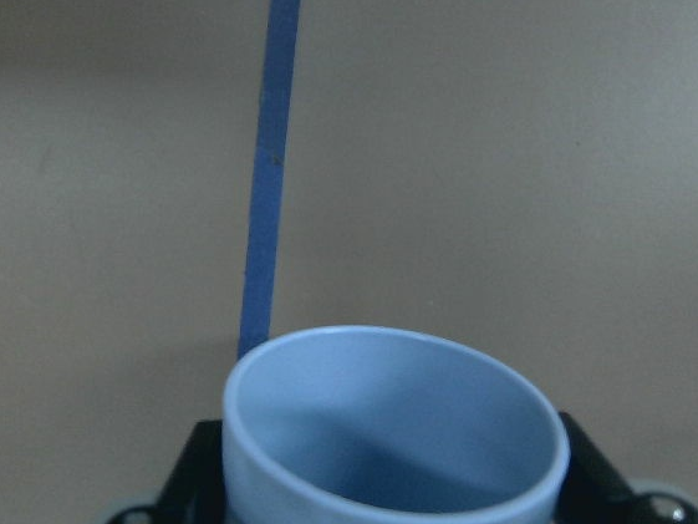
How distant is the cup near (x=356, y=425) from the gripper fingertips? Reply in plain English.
Around 0.3 inches, I'd say.
